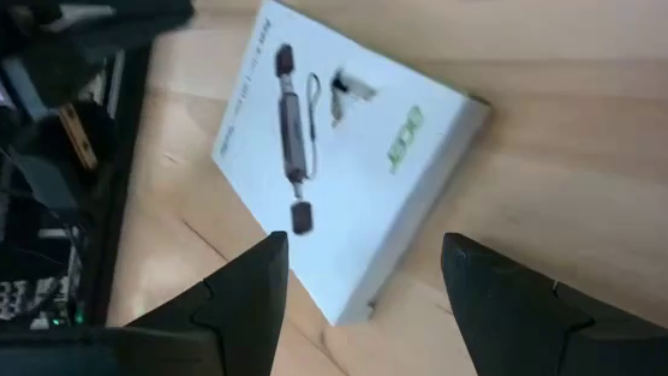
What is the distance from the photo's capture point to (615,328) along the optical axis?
59mm

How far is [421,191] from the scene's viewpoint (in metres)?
0.10

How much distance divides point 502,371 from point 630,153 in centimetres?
5.5

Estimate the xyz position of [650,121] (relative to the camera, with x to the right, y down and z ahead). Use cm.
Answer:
(6.8, -1.4, 8.3)

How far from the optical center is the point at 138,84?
29.5cm

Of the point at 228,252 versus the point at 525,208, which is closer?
the point at 525,208

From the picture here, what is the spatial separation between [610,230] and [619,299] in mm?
15

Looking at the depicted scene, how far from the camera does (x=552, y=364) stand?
0.207ft

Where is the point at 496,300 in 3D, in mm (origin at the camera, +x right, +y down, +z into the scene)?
(33, 23, 78)

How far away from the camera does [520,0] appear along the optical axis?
0.10 meters

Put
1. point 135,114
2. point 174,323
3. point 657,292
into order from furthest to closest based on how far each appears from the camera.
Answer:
point 135,114, point 657,292, point 174,323

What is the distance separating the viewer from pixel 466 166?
105 millimetres

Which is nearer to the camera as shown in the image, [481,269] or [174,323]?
[174,323]

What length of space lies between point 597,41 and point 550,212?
4.2 cm

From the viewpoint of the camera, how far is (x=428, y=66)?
117 mm

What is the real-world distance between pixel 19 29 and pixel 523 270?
0.627ft

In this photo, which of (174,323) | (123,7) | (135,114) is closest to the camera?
(174,323)

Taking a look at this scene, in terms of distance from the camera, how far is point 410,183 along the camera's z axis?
0.10m

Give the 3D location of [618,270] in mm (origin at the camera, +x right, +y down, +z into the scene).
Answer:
(62, 18, 85)

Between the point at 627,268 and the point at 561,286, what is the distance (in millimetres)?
24

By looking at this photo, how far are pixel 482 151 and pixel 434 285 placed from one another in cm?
4.1

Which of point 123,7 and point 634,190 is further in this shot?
point 123,7

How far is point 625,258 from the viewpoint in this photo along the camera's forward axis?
85 millimetres
